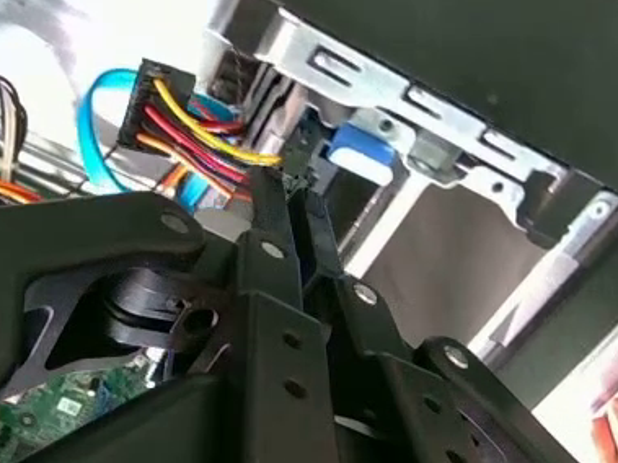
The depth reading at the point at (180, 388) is 8.4 centimetres.
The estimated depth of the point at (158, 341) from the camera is 11.2 centimetres.
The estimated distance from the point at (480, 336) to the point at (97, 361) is 12.1 centimetres.
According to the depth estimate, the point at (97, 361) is 10.9 centimetres from the camera.
